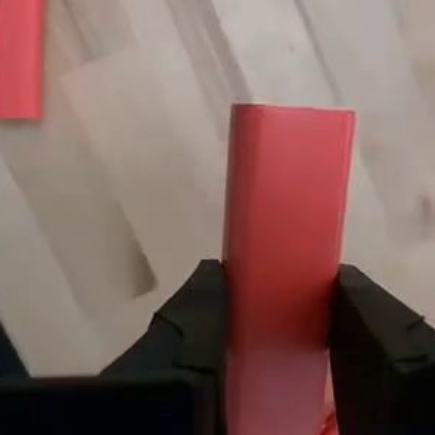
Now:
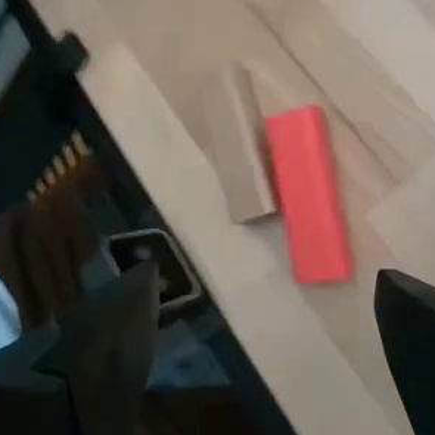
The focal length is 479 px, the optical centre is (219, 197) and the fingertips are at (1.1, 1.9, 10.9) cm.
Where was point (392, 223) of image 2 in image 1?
[79, 89]
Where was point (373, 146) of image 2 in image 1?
[80, 25]
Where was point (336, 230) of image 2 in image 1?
[36, 80]
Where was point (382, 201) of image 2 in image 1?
[76, 68]
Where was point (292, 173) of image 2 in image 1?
[7, 22]
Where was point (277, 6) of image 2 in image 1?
out of view
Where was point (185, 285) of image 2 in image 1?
out of view
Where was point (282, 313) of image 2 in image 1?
out of view
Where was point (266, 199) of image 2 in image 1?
out of view
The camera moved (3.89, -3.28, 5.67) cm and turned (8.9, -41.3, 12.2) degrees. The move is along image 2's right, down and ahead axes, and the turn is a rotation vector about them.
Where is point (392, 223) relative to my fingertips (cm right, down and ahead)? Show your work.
In image 1: (79, 89)
Lens distortion: small
With the camera's turn undone = (79, 89) rotated by (-8.9, 41.3, -12.2) degrees = (427, 158)
Disparity in y = 158 - 223 = -65 px
Pixels from centre = 158 - 197 = -39 px
Depth = (focal length * move down - pixels from centre * move ahead) / disparity = (479 * (-3.28) - (-39) * 5.67) / (-65) = (-1571.12 - (-221.13)) / (-65) = -1349.99 / (-65) = 20.8 cm
Right of the camera = (x - centre x) * depth / focal length = (392 - 219) * 20.8 / 479 = 7.5 cm
Down from the camera = (y - centre y) * depth / focal length = (223 - 197) * 20.8 / 479 = 1.1 cm
From the fingertips = (right, down, depth) - fingertips = (7.5, 1.1, 20.8) - (1.1, 1.9, 10.9) = (6.4, -0.8, 9.9) cm
Between the fingers? no
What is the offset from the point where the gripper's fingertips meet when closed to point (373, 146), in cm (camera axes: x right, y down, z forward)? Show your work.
In image 1: (80, 25)
Lens distortion: small
With the camera's turn undone = (80, 25) rotated by (-8.9, 41.3, -12.2) degrees = (413, 97)
Disparity in y = 97 - 146 = -49 px
Pixels from centre = 97 - 197 = -100 px
Depth = (focal length * move down - pixels from centre * move ahead) / disparity = (479 * (-3.28) - (-100) * 5.67) / (-49) = (-1571.12 - (-567)) / (-49) = -1004.12 / (-49) = 20.5 cm
Right of the camera = (x - centre x) * depth / focal length = (373 - 219) * 20.5 / 479 = 6.6 cm
Down from the camera = (y - centre y) * depth / focal length = (146 - 197) * 20.5 / 479 = -2.2 cm
From the fingertips = (right, down, depth) - fingertips = (6.6, -2.2, 20.5) - (1.1, 1.9, 10.9) = (5.5, -4.1, 9.6) cm
Between the fingers? no
